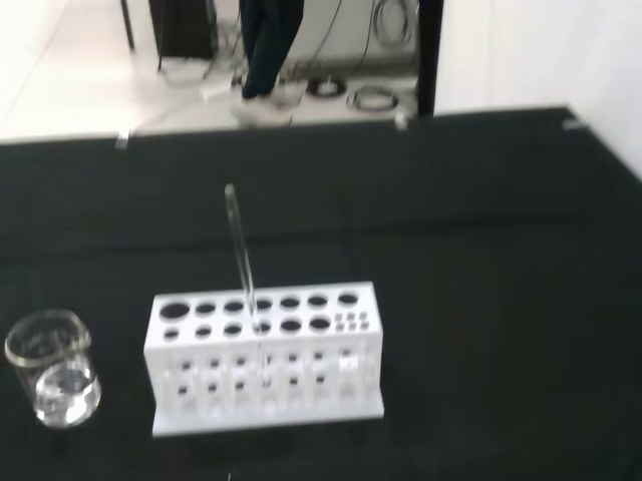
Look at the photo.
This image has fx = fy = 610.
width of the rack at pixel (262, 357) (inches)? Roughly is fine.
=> 5 in
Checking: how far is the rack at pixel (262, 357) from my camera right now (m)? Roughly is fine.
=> 0.60 m
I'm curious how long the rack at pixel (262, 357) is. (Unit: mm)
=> 228 mm
